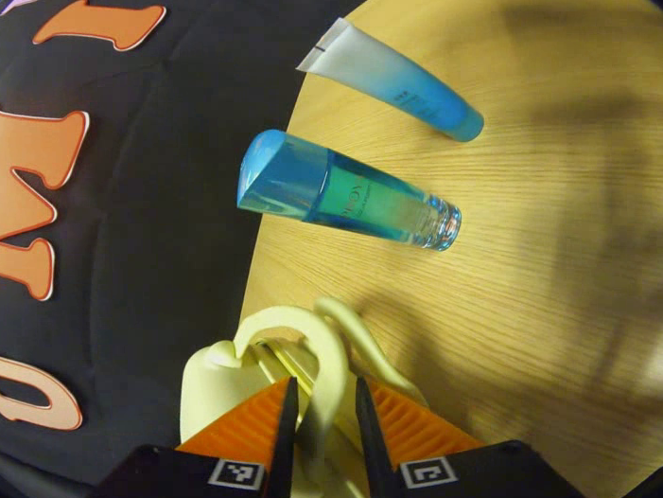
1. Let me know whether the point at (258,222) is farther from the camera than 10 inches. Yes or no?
yes
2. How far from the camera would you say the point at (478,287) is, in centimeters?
19.0 centimeters
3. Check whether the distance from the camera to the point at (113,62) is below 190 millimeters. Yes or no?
no
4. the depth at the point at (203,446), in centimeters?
7.5 centimeters
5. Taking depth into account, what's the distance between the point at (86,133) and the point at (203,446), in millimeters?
649 millimeters
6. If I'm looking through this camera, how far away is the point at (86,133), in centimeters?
40.9 centimeters
